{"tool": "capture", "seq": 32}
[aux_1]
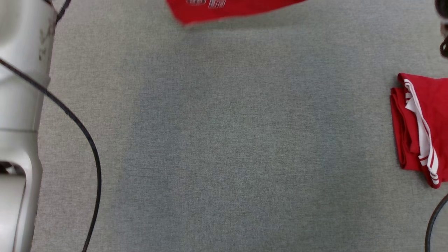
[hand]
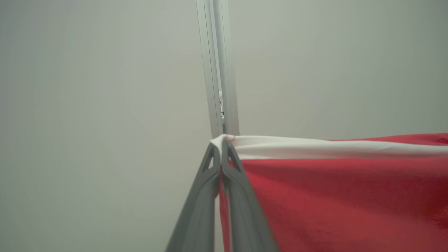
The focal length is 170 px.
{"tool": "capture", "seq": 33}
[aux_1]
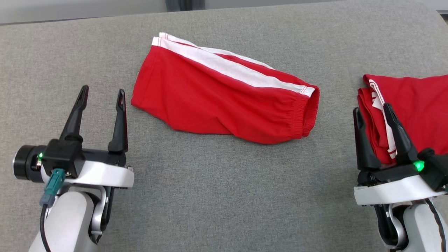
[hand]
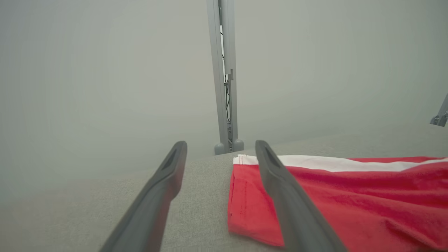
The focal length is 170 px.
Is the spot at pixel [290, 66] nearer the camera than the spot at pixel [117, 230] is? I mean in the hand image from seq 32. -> No
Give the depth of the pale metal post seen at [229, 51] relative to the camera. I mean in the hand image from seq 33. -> Roughly 57.2 centimetres
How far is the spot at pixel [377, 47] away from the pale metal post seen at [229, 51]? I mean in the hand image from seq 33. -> Roughly 58.2 centimetres
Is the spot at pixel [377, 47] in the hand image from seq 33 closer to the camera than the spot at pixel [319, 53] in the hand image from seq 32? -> No
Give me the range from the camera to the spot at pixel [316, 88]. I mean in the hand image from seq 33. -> Roughly 66.1 centimetres
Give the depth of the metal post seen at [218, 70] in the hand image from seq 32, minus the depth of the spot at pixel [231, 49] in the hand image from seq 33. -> -8.7 centimetres
